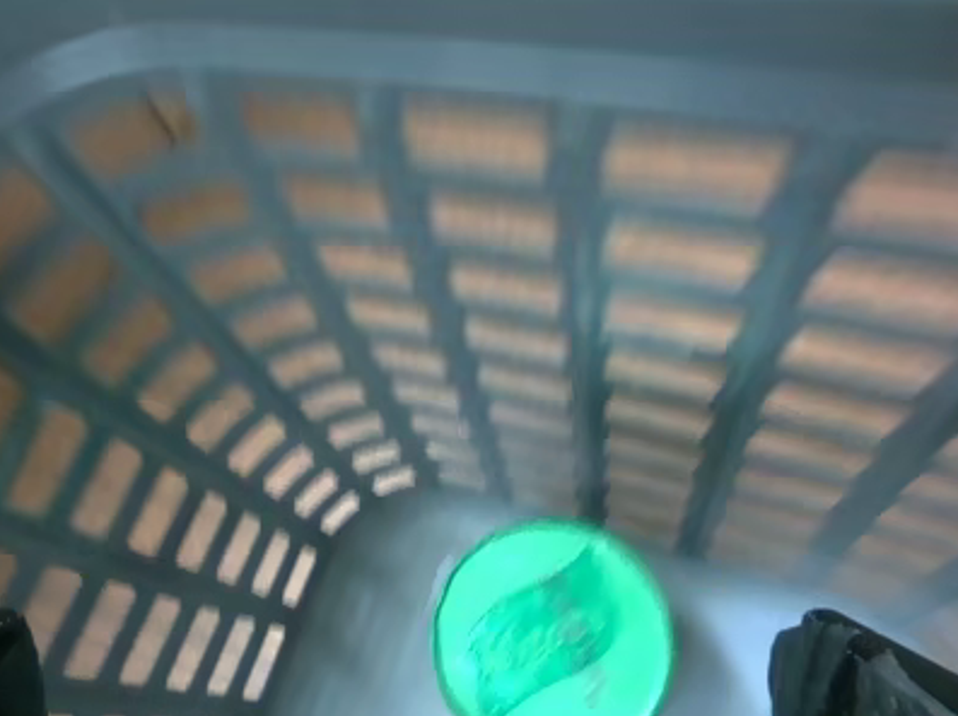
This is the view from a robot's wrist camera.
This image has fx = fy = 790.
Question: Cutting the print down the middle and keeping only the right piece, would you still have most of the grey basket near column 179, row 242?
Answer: no

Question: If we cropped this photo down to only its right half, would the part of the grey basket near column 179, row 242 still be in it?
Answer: no

